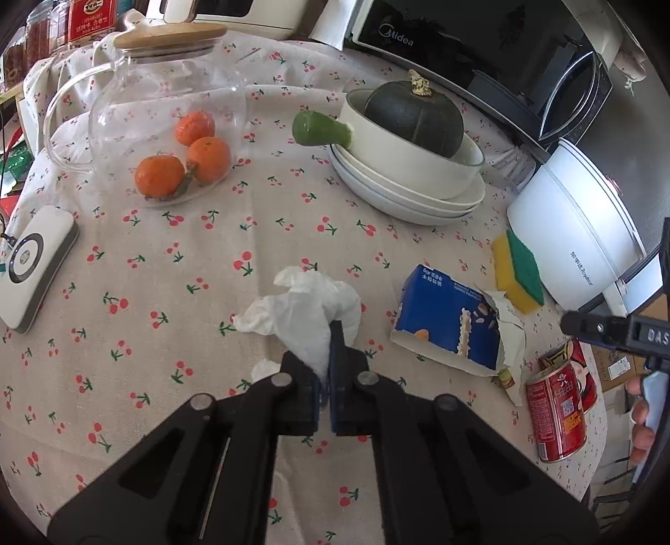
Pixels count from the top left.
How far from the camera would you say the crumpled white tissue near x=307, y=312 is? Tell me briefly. Close to 11.6cm.
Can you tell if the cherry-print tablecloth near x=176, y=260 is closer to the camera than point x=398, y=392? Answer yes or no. No.
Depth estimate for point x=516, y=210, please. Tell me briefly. Maybe 30.1cm.
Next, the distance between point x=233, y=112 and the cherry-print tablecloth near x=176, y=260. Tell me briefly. Straight line: 16.7cm.
